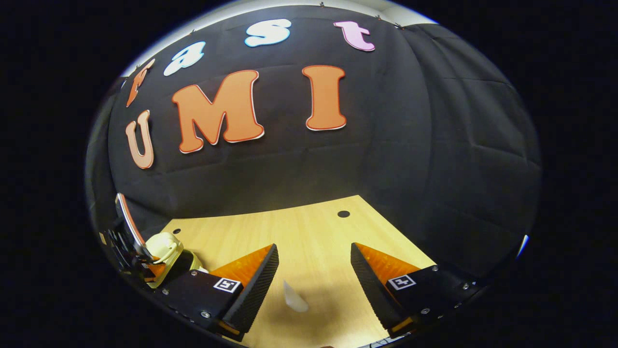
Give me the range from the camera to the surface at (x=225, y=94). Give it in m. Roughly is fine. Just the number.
0.41
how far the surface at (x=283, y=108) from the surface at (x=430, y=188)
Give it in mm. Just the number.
729
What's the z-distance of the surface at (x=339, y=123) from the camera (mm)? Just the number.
571
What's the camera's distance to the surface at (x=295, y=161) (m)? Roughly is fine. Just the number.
0.61
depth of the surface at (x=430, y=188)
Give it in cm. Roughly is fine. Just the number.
55
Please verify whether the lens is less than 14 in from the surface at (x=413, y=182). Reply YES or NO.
NO.
